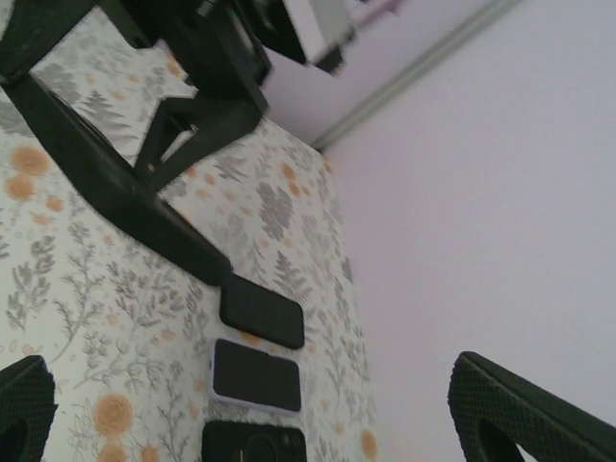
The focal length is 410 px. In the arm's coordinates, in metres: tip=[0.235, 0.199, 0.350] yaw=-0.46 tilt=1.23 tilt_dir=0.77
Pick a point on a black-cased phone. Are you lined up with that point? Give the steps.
Black-cased phone: at (238, 442)
Going straight down, the gripper lands: left of the picture
Error right in the picture ≈ 0.261 m
Error up in the picture ≈ 0.065 m
Picture right, in the arm's axes = (cos(yaw), sin(yaw)) = (cos(-0.46), sin(-0.46)) = (0.896, -0.444)
Picture up, in the arm's axes = (-sin(yaw), cos(yaw)) = (0.444, 0.896)
Move = error right × picture right + error up × picture up = 0.261 × (0.896, -0.444) + 0.065 × (0.444, 0.896) = (0.263, -0.058) m
New position = tip + move = (0.235, 0.199) + (0.263, -0.058) = (0.498, 0.141) m
Distance to move = √(0.263² + (-0.058)²) = 0.269 m
Lined up (within 0.02 m)? 0.269 ≥ 0.02, so no
